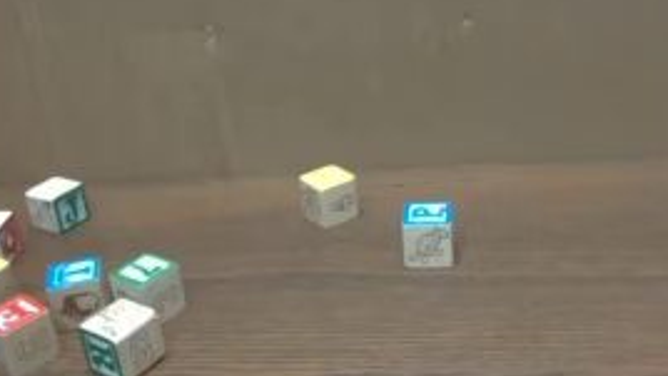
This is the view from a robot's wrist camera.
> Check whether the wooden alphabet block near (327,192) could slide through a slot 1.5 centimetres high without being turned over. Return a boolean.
false
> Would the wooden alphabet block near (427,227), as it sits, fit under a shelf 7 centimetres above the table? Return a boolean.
true
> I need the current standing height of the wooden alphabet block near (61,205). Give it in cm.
3.2
